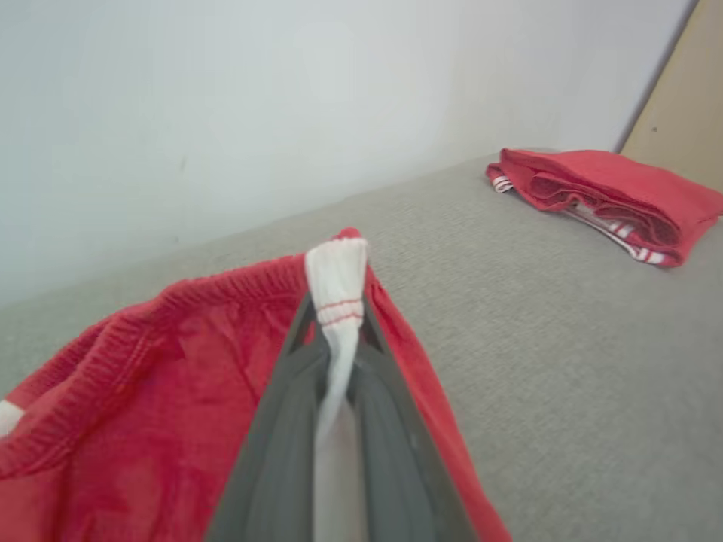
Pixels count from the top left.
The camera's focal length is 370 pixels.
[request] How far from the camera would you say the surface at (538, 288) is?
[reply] about 26.6 cm
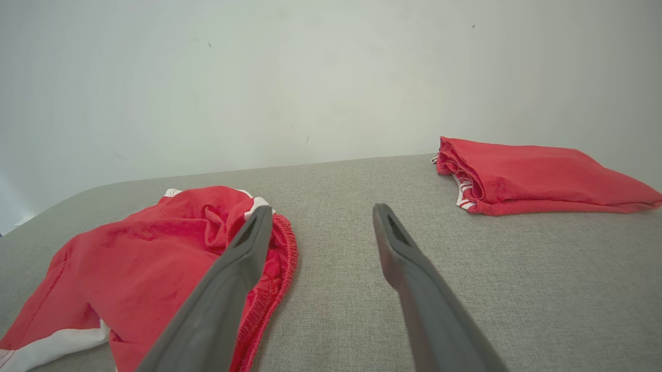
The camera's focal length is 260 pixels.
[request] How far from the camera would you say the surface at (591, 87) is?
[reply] about 53.2 cm
